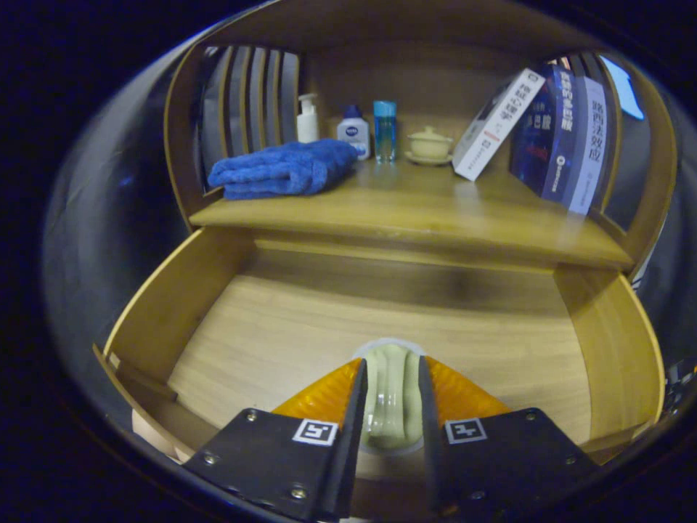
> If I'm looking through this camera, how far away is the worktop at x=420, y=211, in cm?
roughly 21.5 centimetres
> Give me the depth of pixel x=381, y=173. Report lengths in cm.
roughly 34.7 centimetres
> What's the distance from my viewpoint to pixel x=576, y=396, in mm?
roughly 113 millimetres
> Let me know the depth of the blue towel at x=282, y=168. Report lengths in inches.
roughly 9.8 inches
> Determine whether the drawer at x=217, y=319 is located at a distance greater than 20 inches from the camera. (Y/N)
N
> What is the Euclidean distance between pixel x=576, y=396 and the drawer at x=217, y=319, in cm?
roughly 44.7 centimetres
